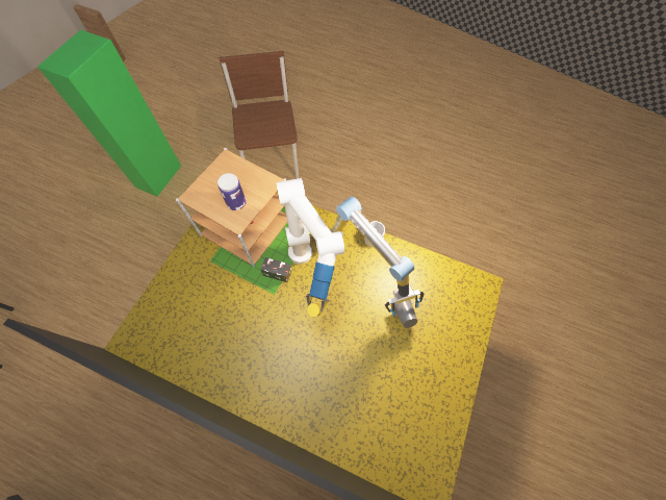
Operator: how far away is pixel (202, 206) from the box at (276, 270)
Give it in metres. Number only.
Robot: 0.40
Operator: Which one is less deep in the scene, the jar at (231, 192) or pixel (488, 310)?
Robot: jar at (231, 192)
Operator: Report the depth value at the box at (276, 270). Give it in metres. Number only.
Robot: 1.55
Operator: Is the cup at (406, 314) farther from the camera than pixel (585, 390), or is it the other way around?
Robot: pixel (585, 390)
Operator: What's the camera-distance offset of pixel (534, 355) beyond pixel (293, 252)? Give it in metres. Number only.
Robot: 0.75
Operator: Verify: pixel (185, 193) has smaller depth from the camera than pixel (164, 245). Write 1 for yes and 0 for no.
Robot: 1
Operator: If I'm looking through this camera, how far away is pixel (202, 206)? Give it in metres. Number only.
Robot: 1.42
